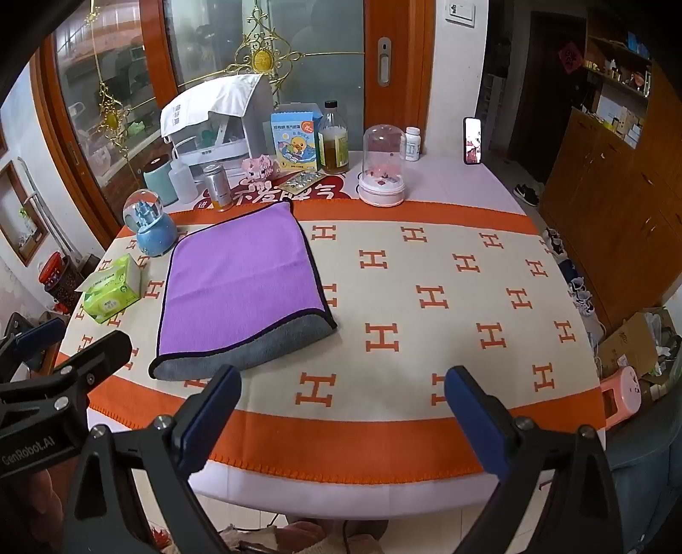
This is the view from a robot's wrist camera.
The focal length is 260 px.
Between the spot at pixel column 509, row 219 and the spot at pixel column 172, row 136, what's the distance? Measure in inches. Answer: approximately 36.9 inches
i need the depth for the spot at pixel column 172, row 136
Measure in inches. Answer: approximately 20.8 inches
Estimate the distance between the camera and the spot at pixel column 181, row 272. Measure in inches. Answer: approximately 17.3 inches
